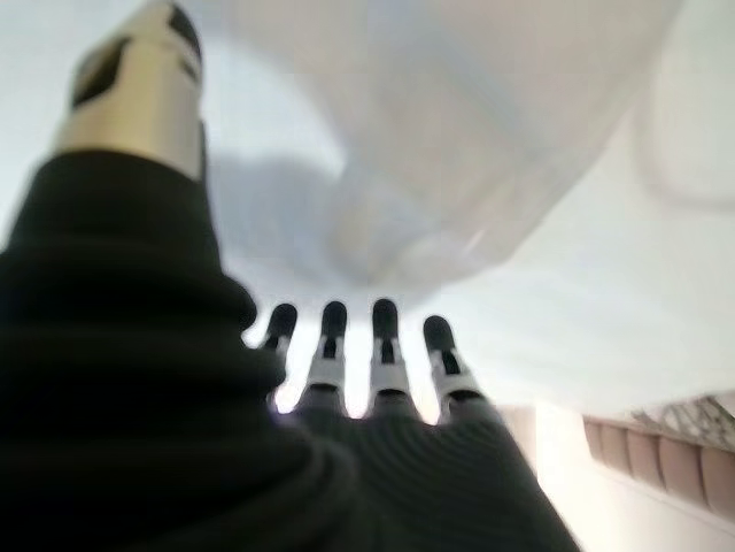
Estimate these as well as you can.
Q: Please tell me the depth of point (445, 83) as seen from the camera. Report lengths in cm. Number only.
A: 10
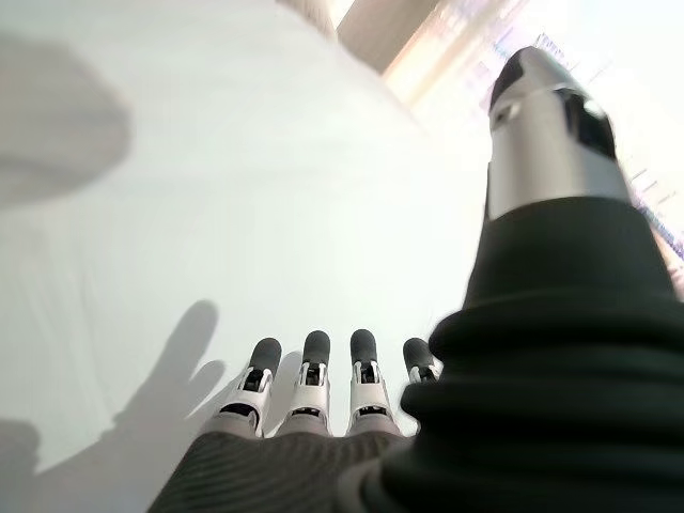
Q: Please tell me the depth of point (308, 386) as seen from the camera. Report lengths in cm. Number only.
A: 11
